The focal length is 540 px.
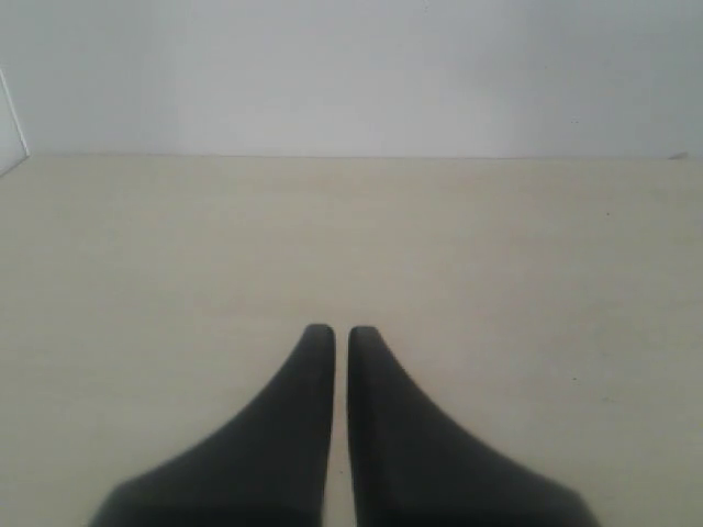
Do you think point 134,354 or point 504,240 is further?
point 504,240

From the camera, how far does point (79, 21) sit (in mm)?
596

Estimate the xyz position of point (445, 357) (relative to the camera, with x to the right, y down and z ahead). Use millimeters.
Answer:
(68, 84, 382)

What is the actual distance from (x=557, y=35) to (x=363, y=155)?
250 mm

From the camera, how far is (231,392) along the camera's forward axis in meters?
0.358

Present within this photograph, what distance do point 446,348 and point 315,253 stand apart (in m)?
0.163

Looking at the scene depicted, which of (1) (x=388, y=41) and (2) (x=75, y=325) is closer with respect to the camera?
(2) (x=75, y=325)

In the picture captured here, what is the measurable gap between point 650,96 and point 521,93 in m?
0.142

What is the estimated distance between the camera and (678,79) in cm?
59.8

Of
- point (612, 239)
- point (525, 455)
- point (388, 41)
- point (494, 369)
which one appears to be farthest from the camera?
point (388, 41)

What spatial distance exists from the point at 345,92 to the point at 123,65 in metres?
0.254

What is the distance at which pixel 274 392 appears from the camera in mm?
87

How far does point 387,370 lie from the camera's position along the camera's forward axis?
0.095 meters

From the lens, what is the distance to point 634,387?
357mm

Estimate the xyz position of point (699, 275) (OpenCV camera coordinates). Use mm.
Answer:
(296, 30, 463)

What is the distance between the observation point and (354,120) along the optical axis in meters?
0.644

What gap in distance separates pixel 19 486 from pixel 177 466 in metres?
0.312

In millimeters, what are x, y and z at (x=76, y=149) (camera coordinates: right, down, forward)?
(-346, -113, 690)

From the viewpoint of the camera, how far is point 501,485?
0.059 meters

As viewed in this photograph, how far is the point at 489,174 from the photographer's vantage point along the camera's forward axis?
0.640 metres

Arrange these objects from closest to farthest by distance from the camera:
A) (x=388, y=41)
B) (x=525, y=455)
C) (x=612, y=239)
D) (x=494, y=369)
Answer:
(x=525, y=455) → (x=494, y=369) → (x=612, y=239) → (x=388, y=41)

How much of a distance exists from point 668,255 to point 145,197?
0.527 metres

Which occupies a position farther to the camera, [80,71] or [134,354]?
[80,71]
